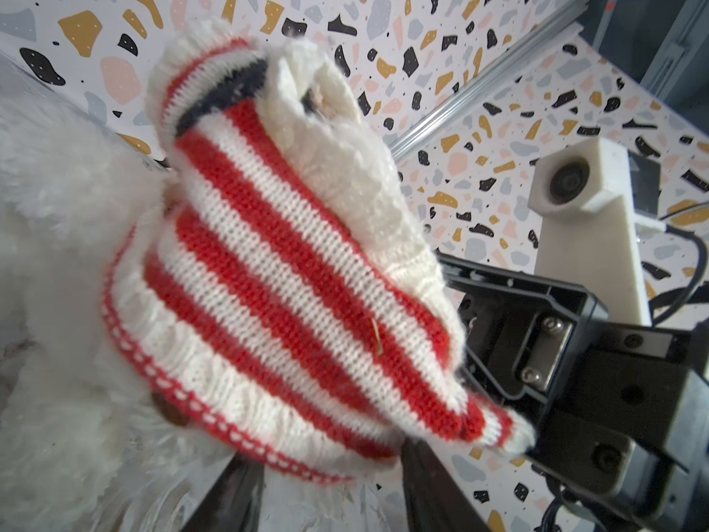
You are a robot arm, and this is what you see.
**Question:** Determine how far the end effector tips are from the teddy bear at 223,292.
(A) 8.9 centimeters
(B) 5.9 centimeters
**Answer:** B

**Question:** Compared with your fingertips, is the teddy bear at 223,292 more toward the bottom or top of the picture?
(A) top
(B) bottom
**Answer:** A

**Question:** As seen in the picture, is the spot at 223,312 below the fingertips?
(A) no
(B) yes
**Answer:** A

